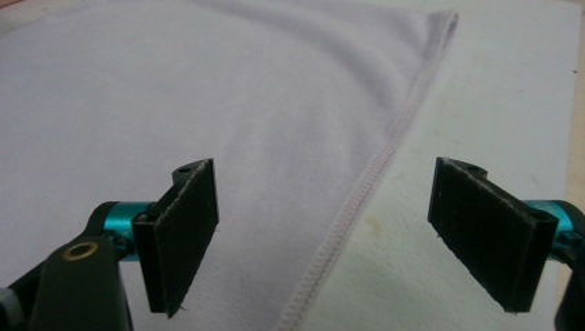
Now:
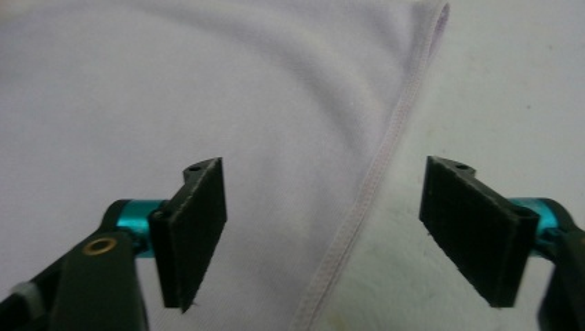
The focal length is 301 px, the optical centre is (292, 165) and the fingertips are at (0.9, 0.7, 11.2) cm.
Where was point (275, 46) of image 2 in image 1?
[315, 34]
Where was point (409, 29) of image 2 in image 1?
[426, 30]
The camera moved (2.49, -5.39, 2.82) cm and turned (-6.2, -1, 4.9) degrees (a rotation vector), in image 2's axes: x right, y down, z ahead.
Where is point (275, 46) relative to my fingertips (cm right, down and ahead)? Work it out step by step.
Same point in image 1: (315, 34)
Lens distortion: small
With the camera's turn undone = (315, 34) rotated by (6.2, 1, -4.9) degrees = (308, -9)
Shift in y = -9 − 46 = -55 px
Pixels from centre = -9 − 165 = -174 px
Depth = (focal length × move down − pixels from centre × move ahead) ÷ shift = (301 × (-5.39) − (-174) × 2.82) ÷ (-55) = (-1622.39 − (-490.68)) ÷ (-55) = -1131.71 ÷ (-55) = 20.6 cm
Right of the camera = (x − centre x) × depth ÷ focal length = (275 − 292) × 20.6 ÷ 301 = -1.2 cm
Down from the camera = (y − centre y) × depth ÷ focal length = (46 − 165) × 20.6 ÷ 301 = -8.1 cm
From the fingertips = (right, down, depth) − fingertips = (-1.2, -8.1, 20.6) − (0.9, 0.7, 11.2) = (-2.1, -8.8, 9.4) cm
Between the fingers? no
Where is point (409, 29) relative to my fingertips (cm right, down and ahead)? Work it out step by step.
Same point in image 1: (426, 30)
Lens distortion: small
With the camera's turn undone = (426, 30) rotated by (6.2, 1, -4.9) degrees = (426, -25)
Shift in y = -25 − 29 = -54 px
Pixels from centre = -25 − 165 = -190 px
Depth = (focal length × move down − pixels from centre × move ahead) ÷ shift = (301 × (-5.39) − (-190) × 2.82) ÷ (-54) = (-1622.39 − (-535.8)) ÷ (-54) = -1086.59 ÷ (-54) = 20.1 cm
Right of the camera = (x − centre x) × depth ÷ focal length = (409 − 292) × 20.1 ÷ 301 = 7.8 cm
Down from the camera = (y − centre y) × depth ÷ focal length = (29 − 165) × 20.1 ÷ 301 = -9.1 cm
From the fingertips = (right, down, depth) − fingertips = (7.8, -9.1, 20.1) − (0.9, 0.7, 11.2) = (6.9, -9.8, 8.9) cm
Between the fingers? no
